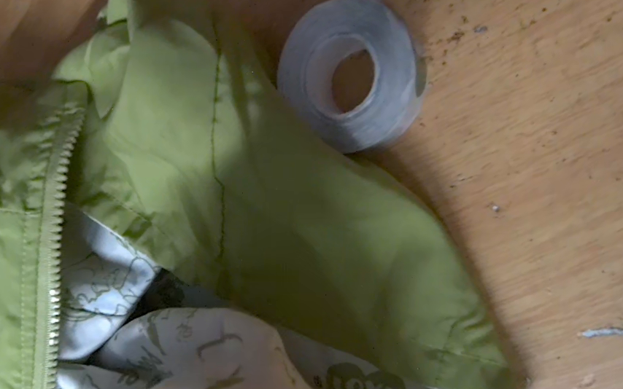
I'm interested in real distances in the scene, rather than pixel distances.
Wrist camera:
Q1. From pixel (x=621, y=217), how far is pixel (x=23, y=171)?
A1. 22.4 centimetres

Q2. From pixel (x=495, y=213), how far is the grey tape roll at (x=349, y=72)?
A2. 8.0 centimetres

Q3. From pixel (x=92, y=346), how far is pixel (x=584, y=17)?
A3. 22.2 centimetres

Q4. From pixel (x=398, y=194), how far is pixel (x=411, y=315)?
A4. 4.6 centimetres

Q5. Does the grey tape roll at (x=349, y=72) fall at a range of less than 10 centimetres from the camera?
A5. no

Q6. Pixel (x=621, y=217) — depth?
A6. 18.9 centimetres

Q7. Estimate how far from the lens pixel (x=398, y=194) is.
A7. 19.7 centimetres

